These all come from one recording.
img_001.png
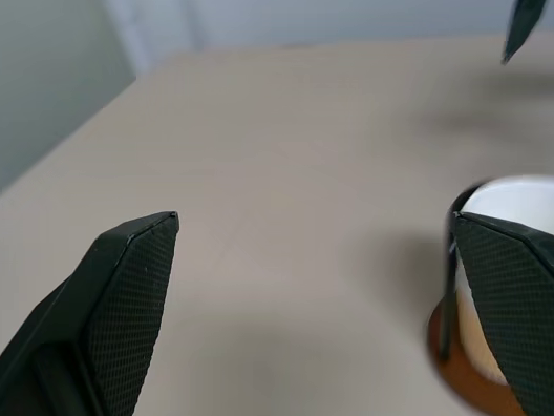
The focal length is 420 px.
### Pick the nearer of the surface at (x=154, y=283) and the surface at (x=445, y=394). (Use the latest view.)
the surface at (x=154, y=283)

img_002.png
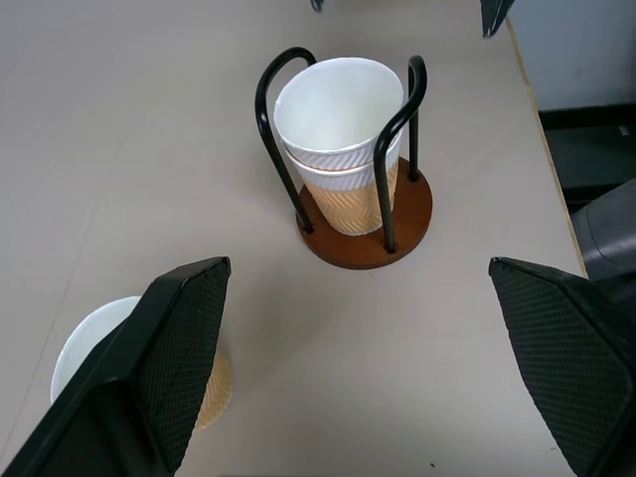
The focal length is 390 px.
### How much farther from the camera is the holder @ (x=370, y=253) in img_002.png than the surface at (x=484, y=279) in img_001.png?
19.1 cm

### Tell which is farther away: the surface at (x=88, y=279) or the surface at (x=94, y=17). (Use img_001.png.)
the surface at (x=94, y=17)

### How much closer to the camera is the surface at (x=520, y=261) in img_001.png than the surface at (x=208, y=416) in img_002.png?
16.7 cm

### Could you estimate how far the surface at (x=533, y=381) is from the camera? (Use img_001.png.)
7.4 cm

